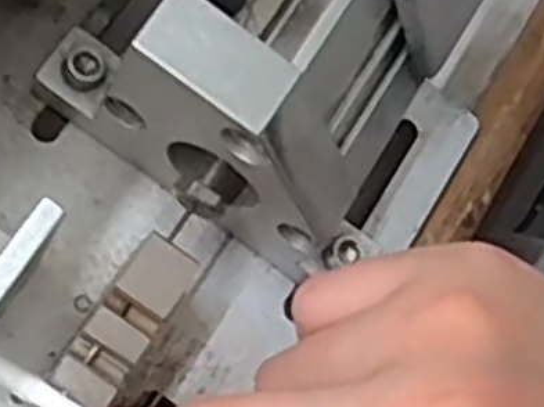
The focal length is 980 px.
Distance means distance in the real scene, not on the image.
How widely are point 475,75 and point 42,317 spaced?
17.9 cm

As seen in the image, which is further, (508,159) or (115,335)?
(508,159)

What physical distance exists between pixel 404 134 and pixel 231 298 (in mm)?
81

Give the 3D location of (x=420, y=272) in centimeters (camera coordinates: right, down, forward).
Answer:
(3.0, 1.4, 20.0)

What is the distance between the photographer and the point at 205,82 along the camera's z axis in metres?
0.222

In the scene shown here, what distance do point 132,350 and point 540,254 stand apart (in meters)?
0.403

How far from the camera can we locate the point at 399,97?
275mm

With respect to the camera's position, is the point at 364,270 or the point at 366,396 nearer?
the point at 366,396

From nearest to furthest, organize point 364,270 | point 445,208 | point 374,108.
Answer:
point 364,270
point 374,108
point 445,208

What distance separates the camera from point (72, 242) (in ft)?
0.896

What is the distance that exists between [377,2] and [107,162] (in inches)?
3.47

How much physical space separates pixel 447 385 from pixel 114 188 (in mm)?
135

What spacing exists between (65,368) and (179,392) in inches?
1.90

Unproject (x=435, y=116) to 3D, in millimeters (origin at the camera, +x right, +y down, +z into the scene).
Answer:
(53, -28, 321)

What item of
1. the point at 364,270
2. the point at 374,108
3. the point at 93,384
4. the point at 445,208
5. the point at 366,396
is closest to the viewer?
the point at 366,396

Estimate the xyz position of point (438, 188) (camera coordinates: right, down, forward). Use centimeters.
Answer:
(5.3, -0.5, 31.6)

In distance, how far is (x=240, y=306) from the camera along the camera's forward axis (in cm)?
28.4

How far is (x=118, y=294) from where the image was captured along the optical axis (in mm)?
243

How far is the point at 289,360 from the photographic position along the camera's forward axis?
211 millimetres

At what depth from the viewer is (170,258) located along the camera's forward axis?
0.247 m

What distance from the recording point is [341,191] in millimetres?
258

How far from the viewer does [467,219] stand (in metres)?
0.321

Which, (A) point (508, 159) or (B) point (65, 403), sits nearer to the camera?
(B) point (65, 403)
